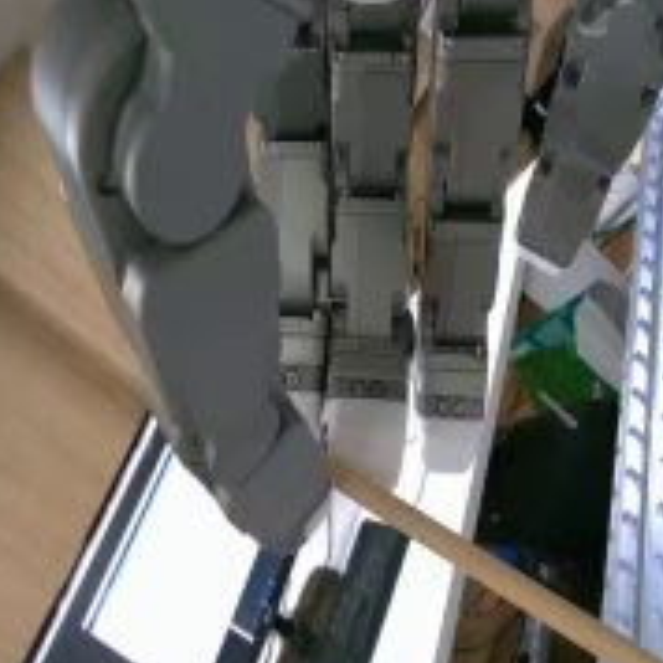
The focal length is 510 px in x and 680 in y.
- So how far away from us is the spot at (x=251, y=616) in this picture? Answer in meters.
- around 0.863 m
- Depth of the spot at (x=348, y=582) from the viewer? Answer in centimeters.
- around 81.4 cm
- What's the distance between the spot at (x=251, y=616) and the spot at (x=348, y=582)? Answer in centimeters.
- around 18.1 cm
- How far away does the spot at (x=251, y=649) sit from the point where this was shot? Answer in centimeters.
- around 84.9 cm
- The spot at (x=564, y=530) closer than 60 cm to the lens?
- no
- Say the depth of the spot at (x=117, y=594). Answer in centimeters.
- around 83.8 cm
